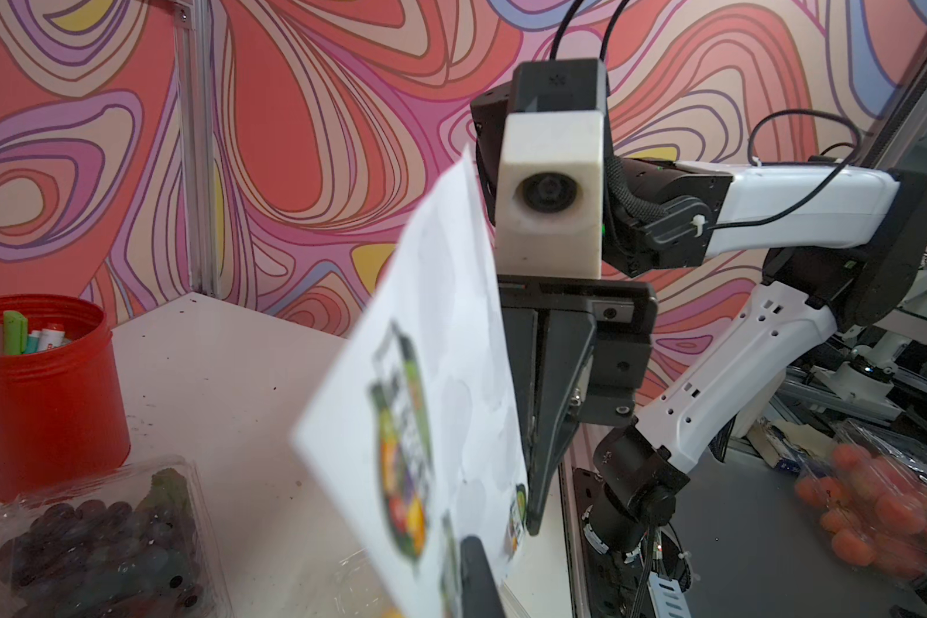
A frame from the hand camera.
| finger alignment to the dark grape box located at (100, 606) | Left by 23.6 cm; down by 17.6 cm |
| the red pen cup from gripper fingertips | 43.5 cm |
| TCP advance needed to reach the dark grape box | 9.4 cm |
